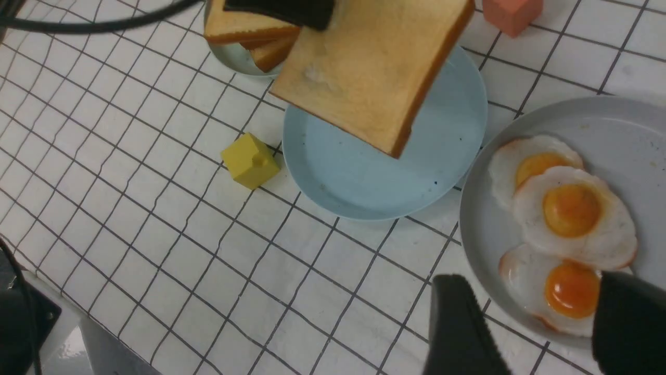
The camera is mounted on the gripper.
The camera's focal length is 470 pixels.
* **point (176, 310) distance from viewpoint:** 45.6 cm
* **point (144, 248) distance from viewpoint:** 49.0 cm
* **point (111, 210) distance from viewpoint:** 52.1 cm
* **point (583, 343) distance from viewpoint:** 32.3 cm
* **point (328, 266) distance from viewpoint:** 41.5 cm
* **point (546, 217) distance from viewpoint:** 34.6 cm
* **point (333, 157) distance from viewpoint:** 44.3 cm
